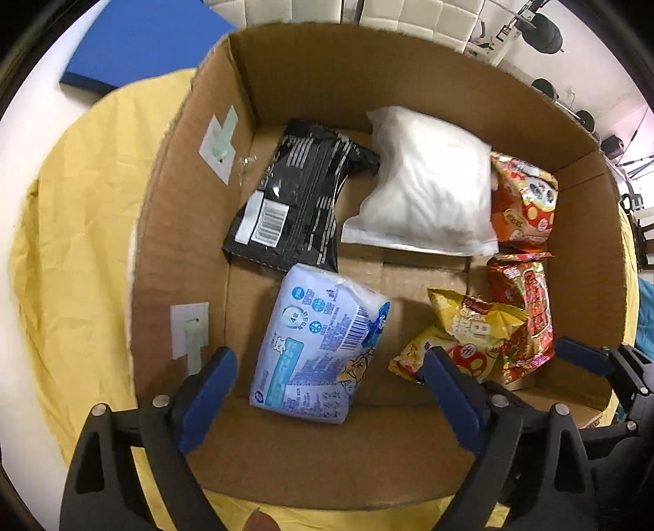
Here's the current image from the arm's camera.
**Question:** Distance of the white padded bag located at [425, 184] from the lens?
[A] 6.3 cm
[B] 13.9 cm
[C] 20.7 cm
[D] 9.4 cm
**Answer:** B

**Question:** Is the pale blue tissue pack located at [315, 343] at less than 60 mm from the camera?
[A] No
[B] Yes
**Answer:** A

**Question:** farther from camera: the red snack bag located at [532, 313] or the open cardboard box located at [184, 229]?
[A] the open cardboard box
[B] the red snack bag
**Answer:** B

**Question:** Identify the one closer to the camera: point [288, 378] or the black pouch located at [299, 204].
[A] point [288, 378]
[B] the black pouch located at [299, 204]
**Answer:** A

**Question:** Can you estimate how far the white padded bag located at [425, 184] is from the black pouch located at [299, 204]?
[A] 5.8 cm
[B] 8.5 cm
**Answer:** B

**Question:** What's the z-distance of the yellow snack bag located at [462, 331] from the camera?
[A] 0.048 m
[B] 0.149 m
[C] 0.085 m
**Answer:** B

